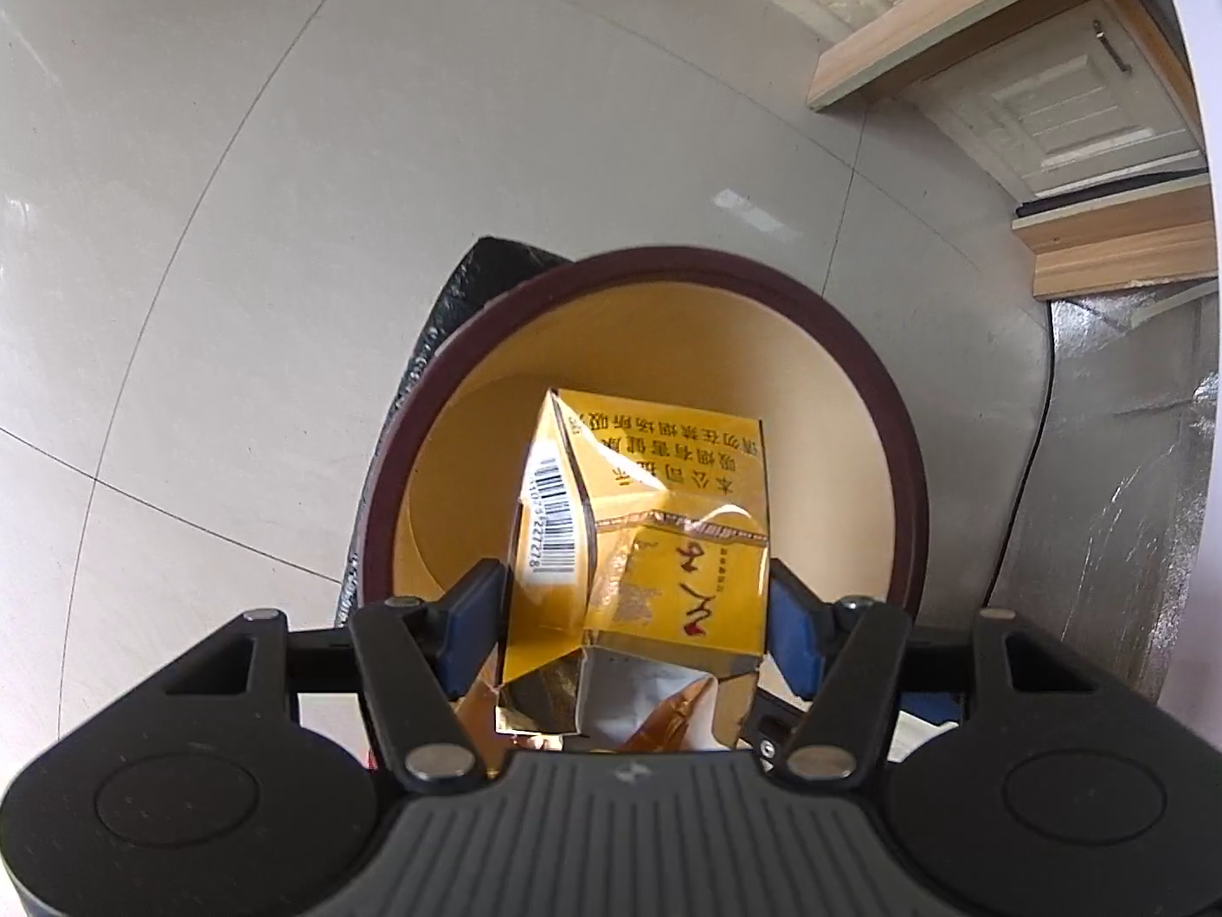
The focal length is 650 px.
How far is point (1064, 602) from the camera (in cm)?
89.3
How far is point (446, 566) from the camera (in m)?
0.237
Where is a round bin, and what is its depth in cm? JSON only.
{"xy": [441, 469], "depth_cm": 23.6}
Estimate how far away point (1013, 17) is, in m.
0.597
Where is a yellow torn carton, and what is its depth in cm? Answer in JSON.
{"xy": [639, 547], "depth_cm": 13.0}
